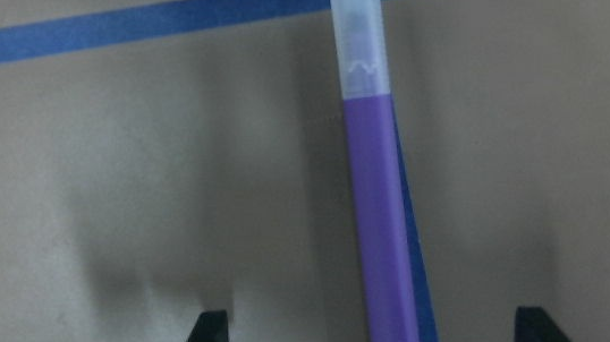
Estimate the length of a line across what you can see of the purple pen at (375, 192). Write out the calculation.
True size: about 1.5 cm
Edges: (354, 195), (400, 189)
Size in pixels = sqrt((400 - 354)^2 + (195 - 189)^2) = 46 px
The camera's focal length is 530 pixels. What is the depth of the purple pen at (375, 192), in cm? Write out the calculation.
Depth = focal length * true size / size in pixels = 530 * 1.5 / 46 = 17.3 cm
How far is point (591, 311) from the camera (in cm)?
19.2
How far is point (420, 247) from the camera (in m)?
0.18
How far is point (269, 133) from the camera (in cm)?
17.0
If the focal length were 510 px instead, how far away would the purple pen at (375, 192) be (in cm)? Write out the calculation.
Depth = focal length * true size / size in pixels = 510 * 1.5 / 46 = 16.6 cm
